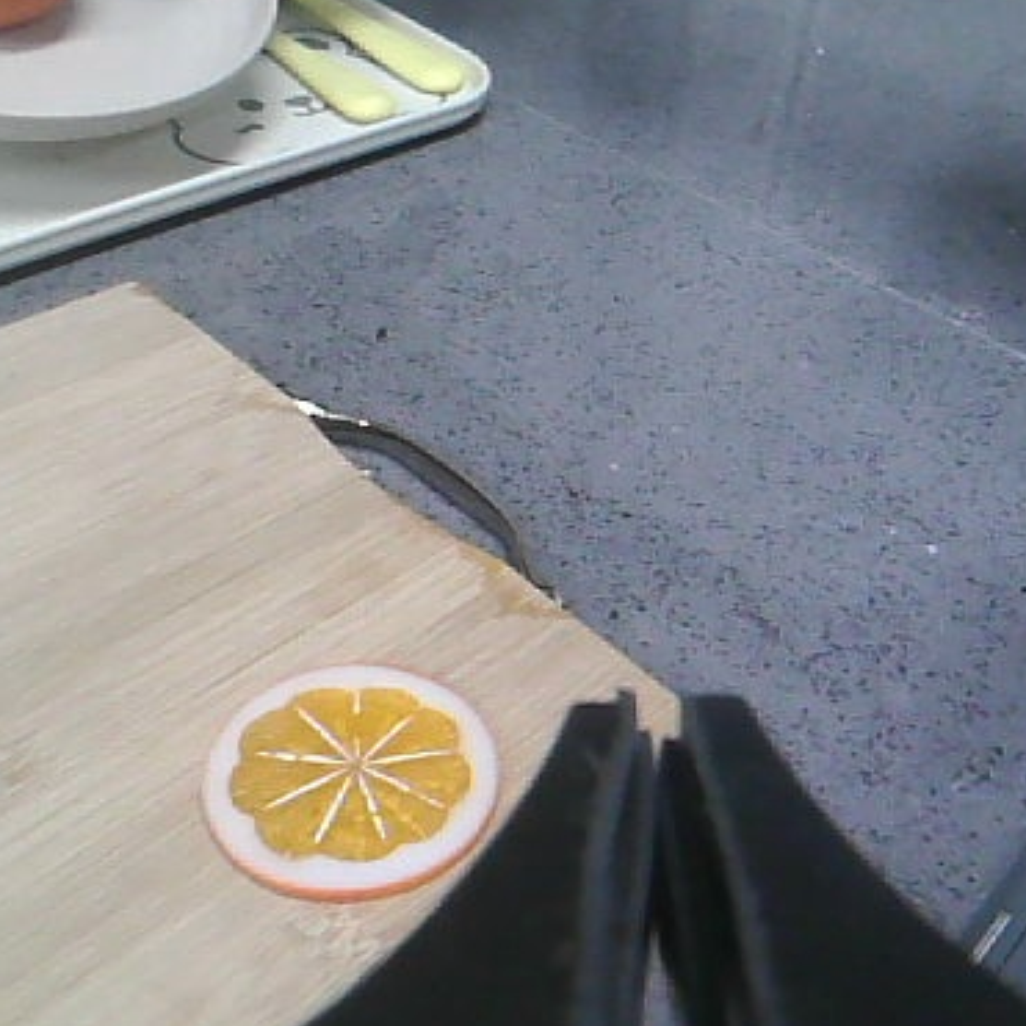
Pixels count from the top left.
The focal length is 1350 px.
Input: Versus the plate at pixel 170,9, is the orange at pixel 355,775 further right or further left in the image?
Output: right
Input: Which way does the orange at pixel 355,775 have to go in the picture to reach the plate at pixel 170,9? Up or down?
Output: up
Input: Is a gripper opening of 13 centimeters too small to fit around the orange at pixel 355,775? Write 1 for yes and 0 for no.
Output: 0
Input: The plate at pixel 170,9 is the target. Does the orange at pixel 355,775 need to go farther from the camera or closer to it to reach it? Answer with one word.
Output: farther
